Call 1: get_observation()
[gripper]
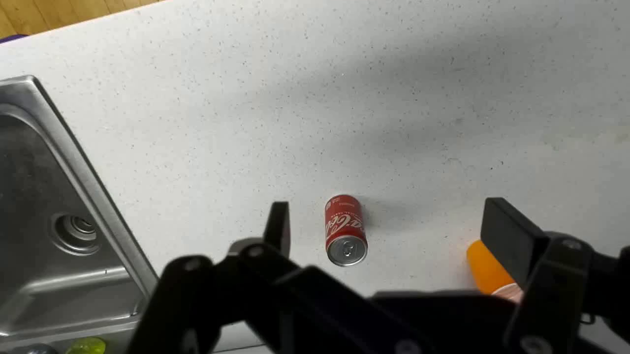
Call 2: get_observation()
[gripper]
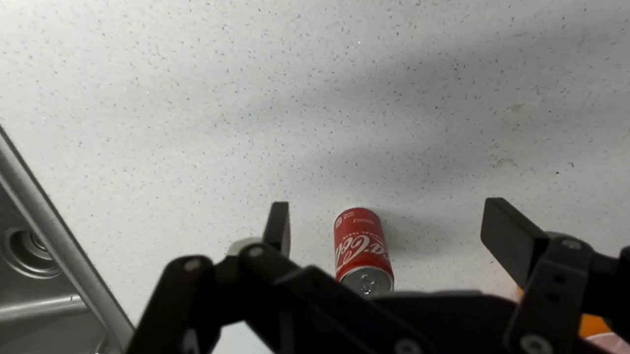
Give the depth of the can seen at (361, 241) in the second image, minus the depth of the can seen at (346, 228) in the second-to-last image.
-0.116 m
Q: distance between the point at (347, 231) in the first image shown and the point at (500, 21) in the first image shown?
0.322 m
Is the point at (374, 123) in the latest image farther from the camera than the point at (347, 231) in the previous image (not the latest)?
no
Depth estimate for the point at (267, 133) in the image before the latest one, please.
0.509 m
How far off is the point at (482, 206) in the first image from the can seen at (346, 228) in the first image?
0.240 m
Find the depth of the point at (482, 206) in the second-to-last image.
0.567 m
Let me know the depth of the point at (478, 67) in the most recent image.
0.350 m
